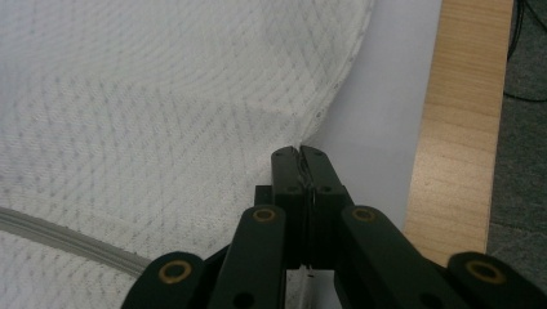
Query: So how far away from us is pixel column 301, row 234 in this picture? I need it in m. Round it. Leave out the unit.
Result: 0.08
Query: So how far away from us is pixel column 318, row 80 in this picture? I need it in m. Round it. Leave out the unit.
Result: 0.13
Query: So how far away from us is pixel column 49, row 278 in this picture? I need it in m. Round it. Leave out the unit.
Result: 0.11
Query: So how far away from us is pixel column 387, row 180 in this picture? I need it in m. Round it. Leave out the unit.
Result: 0.13
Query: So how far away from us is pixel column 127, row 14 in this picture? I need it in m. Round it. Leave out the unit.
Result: 0.16
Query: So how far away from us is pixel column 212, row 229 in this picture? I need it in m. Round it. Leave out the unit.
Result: 0.11
